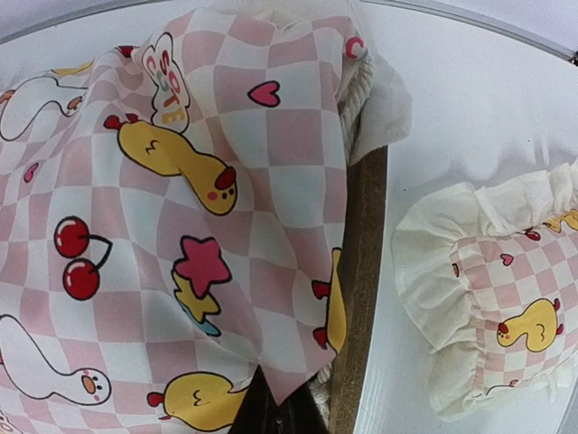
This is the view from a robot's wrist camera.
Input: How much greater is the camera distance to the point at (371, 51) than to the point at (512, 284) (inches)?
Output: 3 in.
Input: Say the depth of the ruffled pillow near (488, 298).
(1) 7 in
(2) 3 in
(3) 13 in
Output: (1) 7 in
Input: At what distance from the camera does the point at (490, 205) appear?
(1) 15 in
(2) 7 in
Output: (2) 7 in
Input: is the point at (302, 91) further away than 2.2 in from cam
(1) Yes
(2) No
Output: (1) Yes
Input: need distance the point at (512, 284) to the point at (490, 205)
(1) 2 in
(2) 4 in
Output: (1) 2 in
